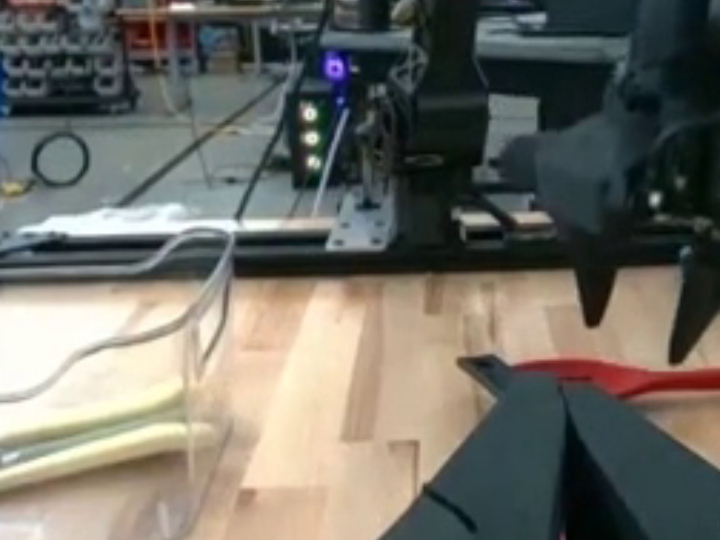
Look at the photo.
the surface at (258, 521) depth (from camera):
15.4 inches.
camera range to the surface at (390, 267):
25.8 inches.
3D dist the surface at (390, 267) to the surface at (650, 464):
22.7 inches.
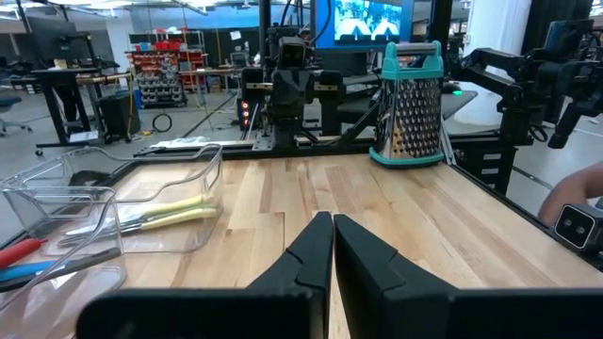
the surface at (253, 82) depth (from camera):
21.5 inches.
camera range to the surface at (509, 226):
13.7 inches.
3D dist the surface at (468, 198) to the surface at (293, 281):
16.2 inches.
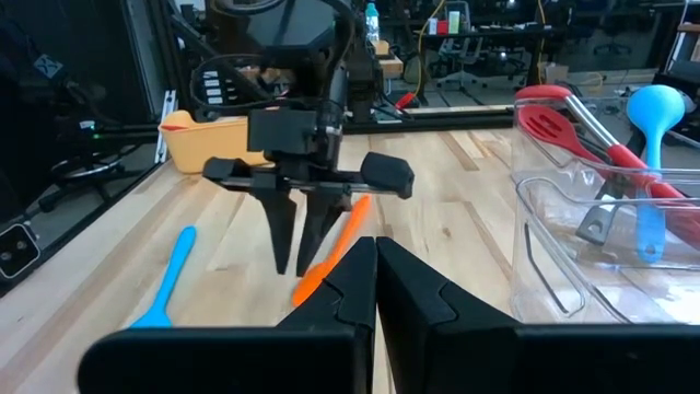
the surface at (398, 33) depth (from camera):
142.0 inches.
camera range to the surface at (523, 68):
151.5 inches.
3D dist the surface at (388, 167) to the surface at (523, 68):
167.7 inches.
